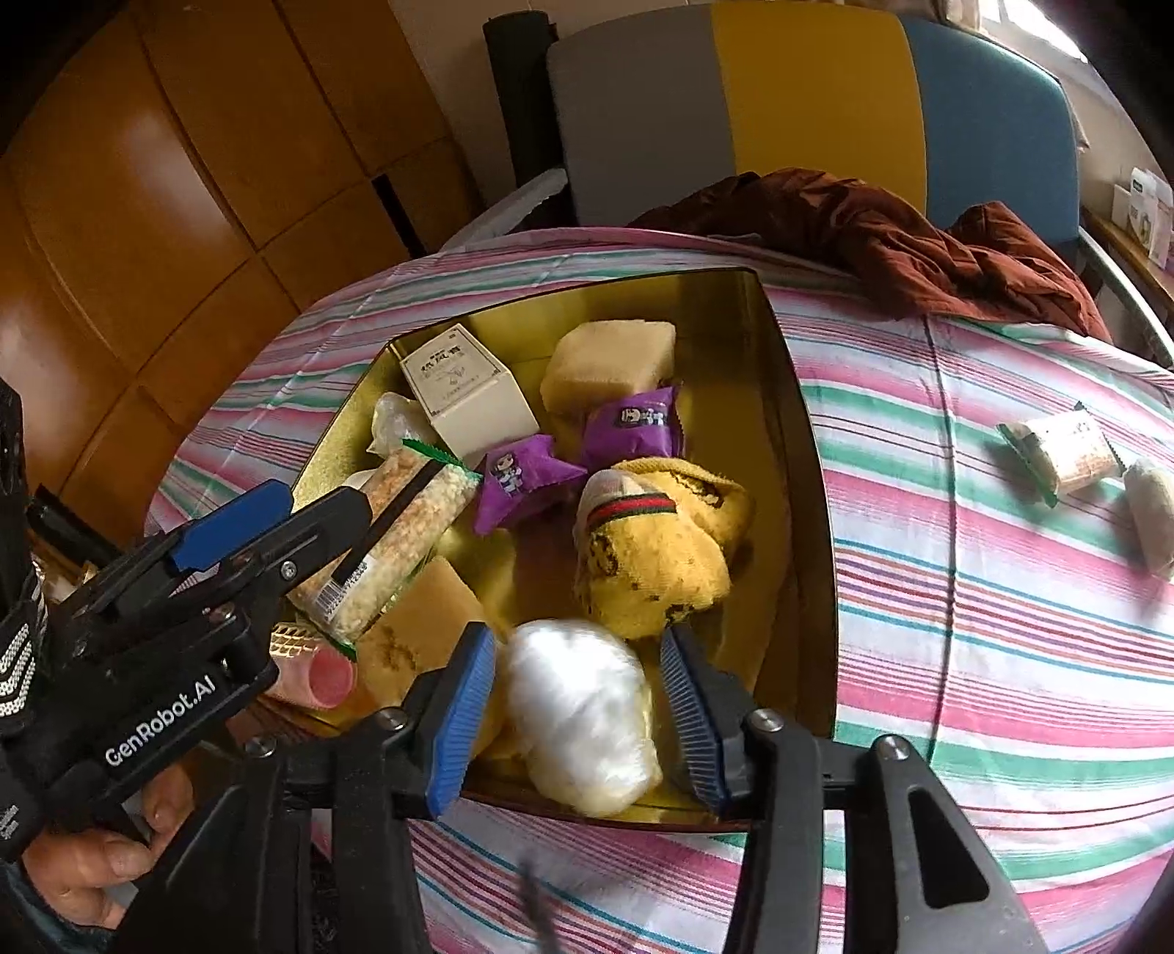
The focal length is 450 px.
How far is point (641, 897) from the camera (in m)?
0.119
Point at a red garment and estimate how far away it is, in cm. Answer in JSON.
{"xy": [862, 233], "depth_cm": 23.4}
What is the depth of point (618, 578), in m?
0.144
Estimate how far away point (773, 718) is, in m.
0.075
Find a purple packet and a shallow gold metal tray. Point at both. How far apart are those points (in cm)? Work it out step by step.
Purple packet: pixel (523, 481), depth ~ 20.6 cm
Shallow gold metal tray: pixel (743, 415), depth ~ 23.5 cm
Offset in the image plane ~ 12.4 cm
Depth offset = 23.5 - 20.6 = 2.9 cm
Straight-line distance = sqrt(offset in the image plane**2 + depth offset**2) = sqrt(12.4**2 + 2.9**2) = 12.7 cm
